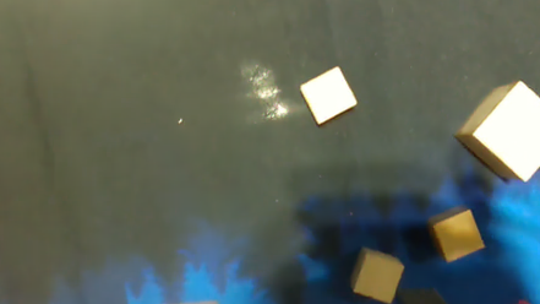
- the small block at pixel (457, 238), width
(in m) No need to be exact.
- approximately 0.03 m
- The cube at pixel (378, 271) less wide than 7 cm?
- yes
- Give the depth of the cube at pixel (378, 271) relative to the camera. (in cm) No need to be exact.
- approximately 40 cm
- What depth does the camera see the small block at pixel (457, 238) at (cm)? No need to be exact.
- approximately 41 cm
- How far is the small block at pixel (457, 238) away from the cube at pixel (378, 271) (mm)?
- approximately 62 mm
